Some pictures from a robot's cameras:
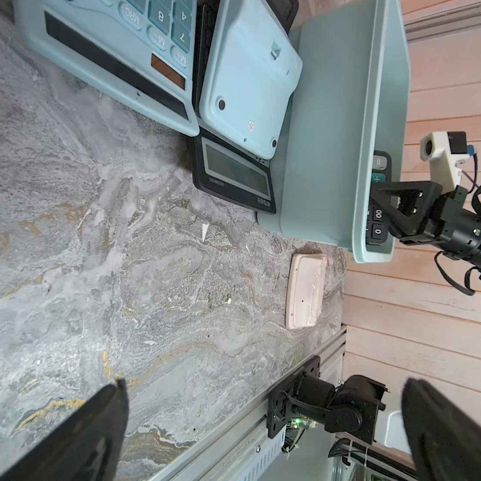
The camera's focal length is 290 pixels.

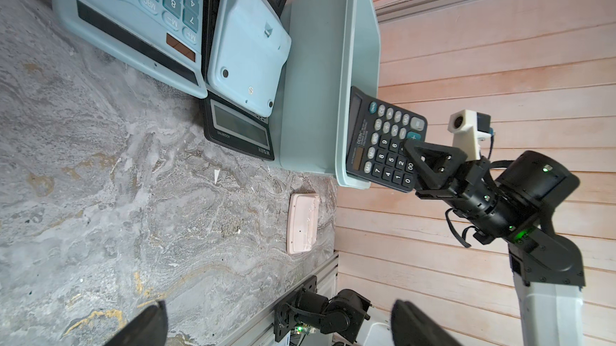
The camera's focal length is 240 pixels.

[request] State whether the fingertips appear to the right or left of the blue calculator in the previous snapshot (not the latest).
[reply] right
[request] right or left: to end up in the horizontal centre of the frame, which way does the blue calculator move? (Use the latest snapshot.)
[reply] right
